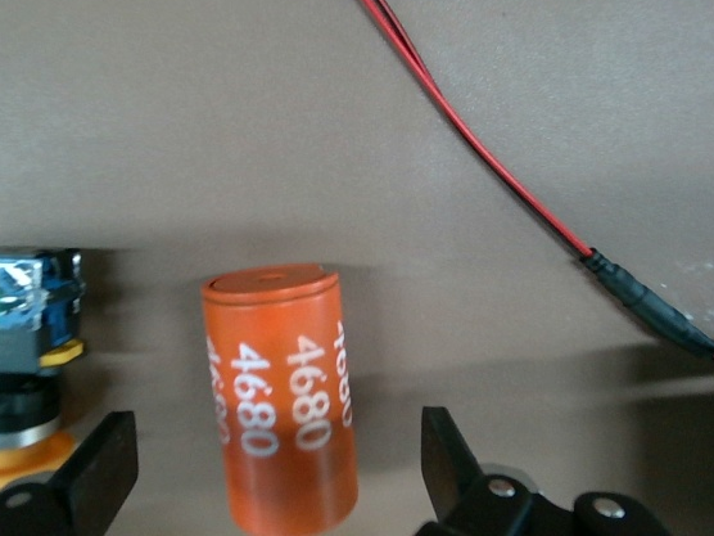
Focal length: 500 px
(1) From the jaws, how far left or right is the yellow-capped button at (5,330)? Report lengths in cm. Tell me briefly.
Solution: Approximately 9.0 cm to the left.
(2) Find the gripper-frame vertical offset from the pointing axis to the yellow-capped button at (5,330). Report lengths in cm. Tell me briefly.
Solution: 3.0 cm up.
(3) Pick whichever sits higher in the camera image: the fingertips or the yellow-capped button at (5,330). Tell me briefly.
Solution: The yellow-capped button at (5,330) is higher in the camera image.
